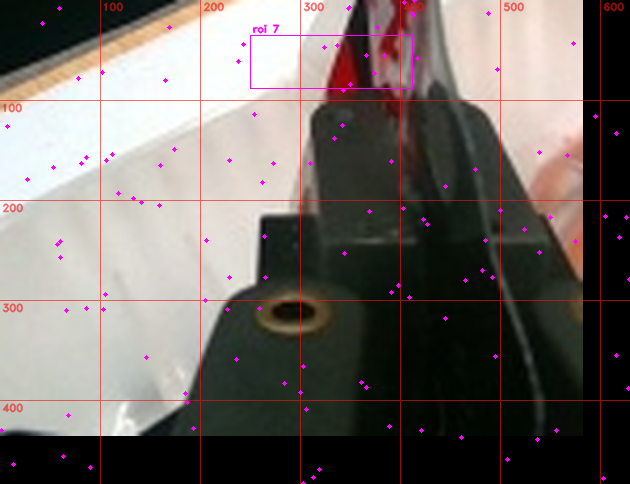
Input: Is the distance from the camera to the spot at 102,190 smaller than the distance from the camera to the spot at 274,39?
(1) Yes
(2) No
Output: (1)
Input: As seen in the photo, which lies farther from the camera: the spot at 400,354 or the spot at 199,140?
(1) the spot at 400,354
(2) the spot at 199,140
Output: (2)
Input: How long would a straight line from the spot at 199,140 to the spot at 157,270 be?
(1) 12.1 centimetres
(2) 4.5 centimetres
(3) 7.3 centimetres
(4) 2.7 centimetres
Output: (2)
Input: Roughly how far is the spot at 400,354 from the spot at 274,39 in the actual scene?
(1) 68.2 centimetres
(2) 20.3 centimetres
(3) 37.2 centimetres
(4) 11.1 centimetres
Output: (3)
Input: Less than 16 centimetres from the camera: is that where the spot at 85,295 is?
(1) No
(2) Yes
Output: (1)
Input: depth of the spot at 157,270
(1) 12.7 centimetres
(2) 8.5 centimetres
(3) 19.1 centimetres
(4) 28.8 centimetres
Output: (4)
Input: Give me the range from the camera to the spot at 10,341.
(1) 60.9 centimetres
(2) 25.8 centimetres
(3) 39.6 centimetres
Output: (2)
